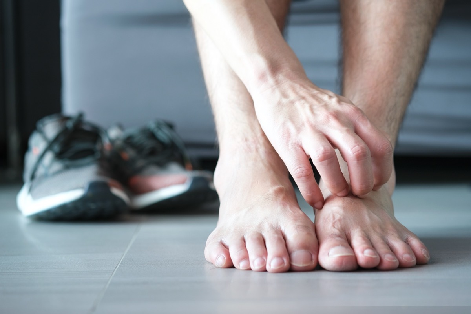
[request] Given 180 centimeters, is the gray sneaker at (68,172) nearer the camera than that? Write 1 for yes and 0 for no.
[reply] 1
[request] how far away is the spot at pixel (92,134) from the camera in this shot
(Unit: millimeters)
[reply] Depth: 945 millimeters.
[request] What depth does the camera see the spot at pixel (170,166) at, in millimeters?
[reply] 946 millimeters or so.
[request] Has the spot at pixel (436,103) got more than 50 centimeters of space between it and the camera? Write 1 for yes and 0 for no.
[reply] 1
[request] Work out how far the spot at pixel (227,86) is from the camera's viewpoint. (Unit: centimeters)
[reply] Estimated at 75.8 centimeters.
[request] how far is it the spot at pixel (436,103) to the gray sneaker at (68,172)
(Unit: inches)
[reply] My estimate is 21.8 inches.
